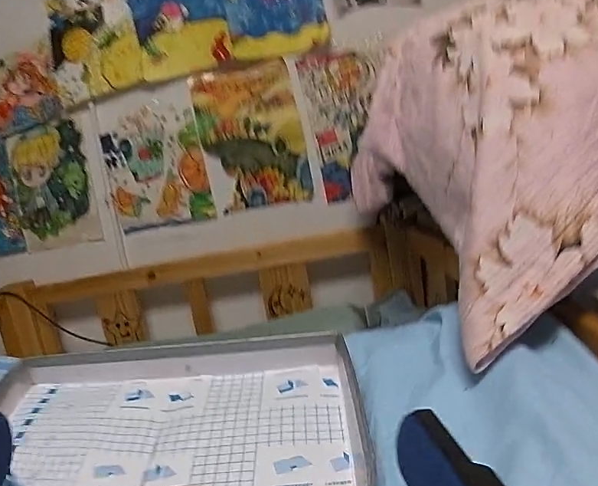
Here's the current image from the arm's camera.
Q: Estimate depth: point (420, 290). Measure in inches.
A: Approximately 42.6 inches.
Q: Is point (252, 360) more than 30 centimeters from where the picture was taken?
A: Yep.
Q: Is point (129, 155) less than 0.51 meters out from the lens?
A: Nope.
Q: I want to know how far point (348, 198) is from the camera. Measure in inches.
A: Approximately 46.3 inches.
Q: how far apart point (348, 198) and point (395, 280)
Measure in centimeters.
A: Approximately 23.2 centimeters.
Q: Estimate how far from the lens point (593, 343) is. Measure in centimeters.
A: Approximately 32.9 centimeters.
